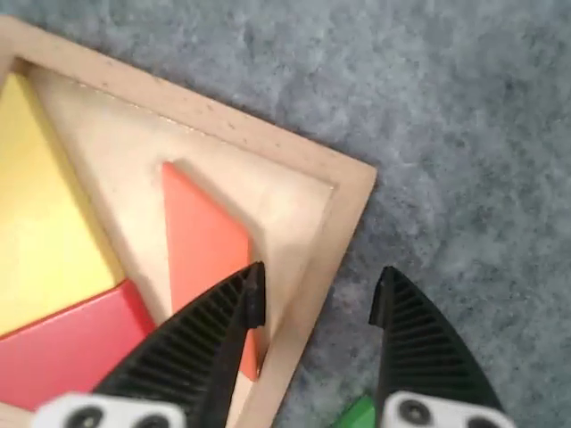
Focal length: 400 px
Prompt: Camera-to-point at [123, 381] range? Measure in inches.
Response: 3.2 inches

Prompt: How far is the point at [299, 66] from the point at [529, 229]? Measure in inches.
Response: 3.8 inches

Prompt: How far does the camera sit from the point at [299, 66]? Measure in inches.
Response: 5.1 inches

Prompt: distance from camera to the point at [534, 43]? Measure in inches.
Response: 5.3 inches

Prompt: Give me the range from the camera to the point at [529, 229]. Measure in inches.
Response: 5.5 inches

Prompt: How far does the point at [433, 97] lie from the point of view of this shot? Measure in inches.
Response: 5.3 inches

Prompt: Less than 9.8 inches between the lens and the point at [135, 175]? (Y/N)
Response: Y

